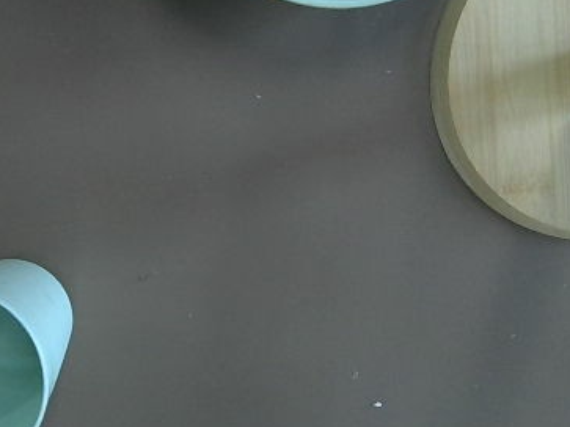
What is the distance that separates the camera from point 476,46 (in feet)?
1.058

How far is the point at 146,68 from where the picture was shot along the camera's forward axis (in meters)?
0.327

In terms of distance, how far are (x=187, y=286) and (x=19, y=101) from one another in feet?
0.385

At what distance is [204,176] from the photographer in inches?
13.26

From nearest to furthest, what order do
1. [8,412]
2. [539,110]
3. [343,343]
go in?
[8,412] < [539,110] < [343,343]

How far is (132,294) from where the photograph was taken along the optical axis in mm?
345

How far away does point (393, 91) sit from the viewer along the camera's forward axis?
335 mm

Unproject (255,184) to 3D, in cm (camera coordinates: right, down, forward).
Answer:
(-1.4, -1.4, 33.9)

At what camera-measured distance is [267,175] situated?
0.338m

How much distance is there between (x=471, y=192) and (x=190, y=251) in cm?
13.4

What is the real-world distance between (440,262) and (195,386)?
132 millimetres

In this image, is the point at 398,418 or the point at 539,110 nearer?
the point at 539,110

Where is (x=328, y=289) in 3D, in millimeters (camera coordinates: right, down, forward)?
(21, 36, 349)

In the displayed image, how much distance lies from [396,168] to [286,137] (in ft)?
0.173

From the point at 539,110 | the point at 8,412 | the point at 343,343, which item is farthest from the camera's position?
the point at 343,343

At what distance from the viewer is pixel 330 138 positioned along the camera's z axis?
1.105 ft

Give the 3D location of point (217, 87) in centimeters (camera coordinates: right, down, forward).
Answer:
(-3.1, -5.8, 33.0)

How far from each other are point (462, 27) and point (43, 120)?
0.192 metres

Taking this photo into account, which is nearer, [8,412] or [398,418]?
[8,412]

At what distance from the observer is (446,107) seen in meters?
0.329

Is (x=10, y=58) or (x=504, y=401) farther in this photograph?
(x=504, y=401)

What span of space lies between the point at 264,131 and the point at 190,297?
0.285ft

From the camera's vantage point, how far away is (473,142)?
1.082 ft
